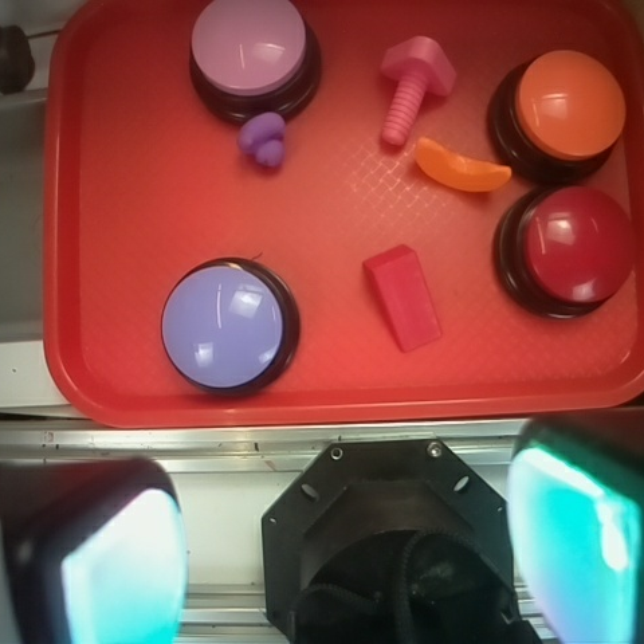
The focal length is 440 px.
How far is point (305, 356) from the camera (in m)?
0.287
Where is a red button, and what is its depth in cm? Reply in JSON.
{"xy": [568, 247], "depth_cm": 25.7}
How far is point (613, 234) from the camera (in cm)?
25.8
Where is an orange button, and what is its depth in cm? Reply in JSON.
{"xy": [558, 113], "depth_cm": 25.5}
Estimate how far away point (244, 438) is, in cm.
28.2
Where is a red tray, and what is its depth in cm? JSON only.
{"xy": [89, 391], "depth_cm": 27.8}
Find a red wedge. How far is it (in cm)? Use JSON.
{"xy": [404, 295], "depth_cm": 27.5}
